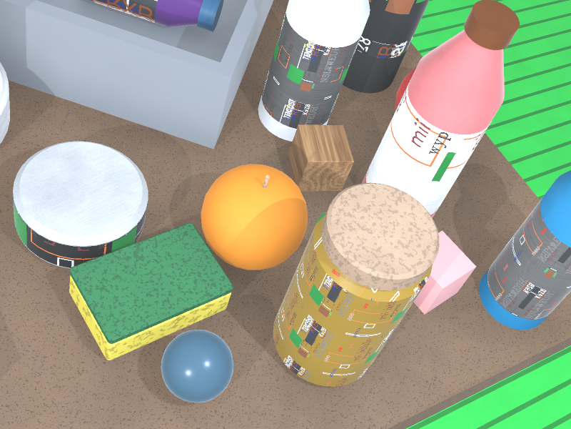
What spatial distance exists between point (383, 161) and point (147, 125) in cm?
17.8

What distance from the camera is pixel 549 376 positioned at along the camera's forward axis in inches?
57.56

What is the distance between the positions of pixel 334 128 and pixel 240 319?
0.541 ft

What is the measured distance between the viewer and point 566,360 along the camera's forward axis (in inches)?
58.66

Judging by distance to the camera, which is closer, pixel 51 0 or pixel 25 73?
pixel 25 73

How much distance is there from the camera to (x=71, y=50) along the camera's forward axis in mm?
592

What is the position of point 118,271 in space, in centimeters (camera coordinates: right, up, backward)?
(-10.3, -3.5, -52.1)

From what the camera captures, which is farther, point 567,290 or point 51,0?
point 51,0

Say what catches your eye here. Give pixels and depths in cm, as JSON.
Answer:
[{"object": "ball", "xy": [197, 366], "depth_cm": 48.2}, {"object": "bottle", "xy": [446, 108], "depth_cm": 53.2}, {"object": "jar", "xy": [355, 283], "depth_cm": 44.9}, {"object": "can", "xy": [78, 202], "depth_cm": 53.6}]

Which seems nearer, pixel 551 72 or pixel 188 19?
pixel 188 19

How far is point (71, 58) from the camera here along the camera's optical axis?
59.8cm

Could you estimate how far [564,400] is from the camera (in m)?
1.439

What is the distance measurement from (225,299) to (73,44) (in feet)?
0.683

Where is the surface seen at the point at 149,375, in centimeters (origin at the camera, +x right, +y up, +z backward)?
(-8.3, -9.8, -51.6)

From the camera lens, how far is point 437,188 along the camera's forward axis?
1.943 feet

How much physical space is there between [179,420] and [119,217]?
132 millimetres

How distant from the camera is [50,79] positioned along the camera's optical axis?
2.030 feet

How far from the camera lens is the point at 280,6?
75.2cm
